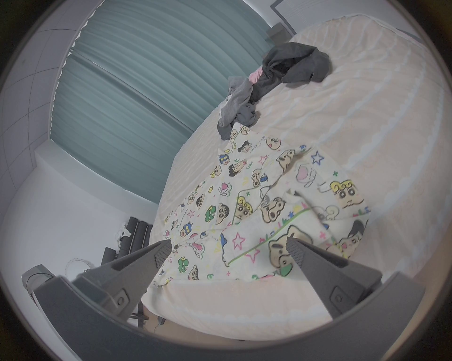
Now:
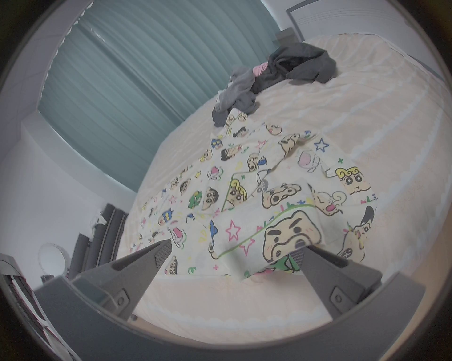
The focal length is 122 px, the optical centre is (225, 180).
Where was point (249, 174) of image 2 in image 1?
[253, 190]
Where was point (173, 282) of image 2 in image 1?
[195, 286]
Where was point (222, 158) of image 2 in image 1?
[230, 174]
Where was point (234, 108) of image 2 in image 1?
[236, 123]
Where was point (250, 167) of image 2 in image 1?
[254, 183]
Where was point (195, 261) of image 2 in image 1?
[212, 269]
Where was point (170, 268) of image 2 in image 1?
[192, 275]
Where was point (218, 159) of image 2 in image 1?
[226, 175]
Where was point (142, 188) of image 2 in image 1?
[162, 202]
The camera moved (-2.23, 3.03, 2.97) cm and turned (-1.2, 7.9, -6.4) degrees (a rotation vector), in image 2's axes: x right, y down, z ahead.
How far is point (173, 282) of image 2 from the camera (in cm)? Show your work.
In image 1: (195, 286)
Lens distortion: too large to triangulate
Estimated depth ≈ 17.8 cm
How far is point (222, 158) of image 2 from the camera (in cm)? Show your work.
In image 1: (230, 174)
Lens distortion: small
Corrected for the turn = (230, 174) rotated by (1.2, -7.9, 6.4) degrees = (214, 171)
Shift in y = 171 - 158 = 13 px
Pixels from centre = 171 - 180 = -9 px
Depth = (focal length * move down - pixels from centre * move ahead) / shift = (122 * 3.03 - (-9) * 2.97) / 13 = (369.66 - (-26.73)) / 13 = 396.39 / 13 = 30.5 cm
